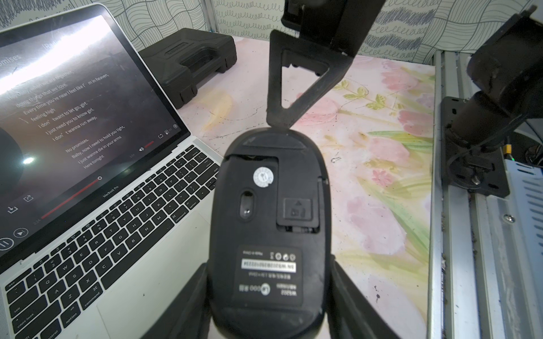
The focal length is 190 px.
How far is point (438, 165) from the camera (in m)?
0.292
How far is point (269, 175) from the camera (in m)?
0.094
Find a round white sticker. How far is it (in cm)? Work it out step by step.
Location: (262, 176)
Opposite edges: (253, 177), (273, 177)
Size in the image = 273 - 253 = 20 px
Physical size: about 1.0 cm
Distance = focal length * physical size / size in the image = 190 * 1.0 / 20 = 9.5 cm
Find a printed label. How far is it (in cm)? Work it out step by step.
Location: (269, 265)
Opposite edges: (236, 272), (301, 277)
Size in the image = sqrt((301 - 236)^2 + (277 - 272)^2) = 65 px
Physical size: about 2.7 cm
Distance = focal length * physical size / size in the image = 190 * 2.7 / 65 = 7.9 cm
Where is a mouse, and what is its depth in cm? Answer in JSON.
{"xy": [270, 235], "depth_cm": 8.4}
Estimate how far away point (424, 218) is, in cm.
24.7
